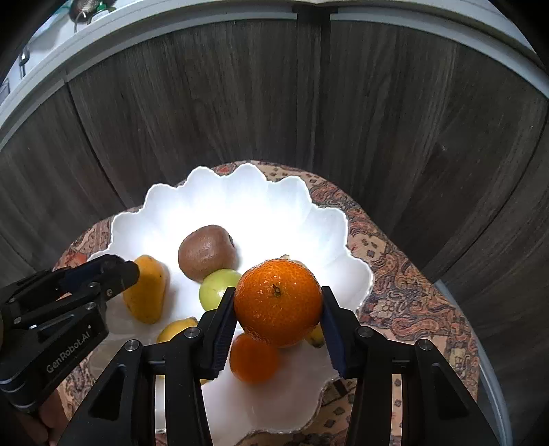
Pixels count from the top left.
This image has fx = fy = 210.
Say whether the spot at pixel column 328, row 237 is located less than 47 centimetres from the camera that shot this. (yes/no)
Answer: yes
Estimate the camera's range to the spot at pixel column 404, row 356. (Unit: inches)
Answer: It's roughly 2.4 inches from the lens.
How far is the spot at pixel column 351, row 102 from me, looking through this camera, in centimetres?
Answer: Close to 28.8 centimetres.
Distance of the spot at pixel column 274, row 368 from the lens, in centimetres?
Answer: The camera is 14.5 centimetres from the spot at pixel column 274, row 368.
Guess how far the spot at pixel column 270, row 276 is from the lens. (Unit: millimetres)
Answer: About 98 millimetres from the camera.
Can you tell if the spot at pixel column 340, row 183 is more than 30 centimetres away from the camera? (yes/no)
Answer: yes
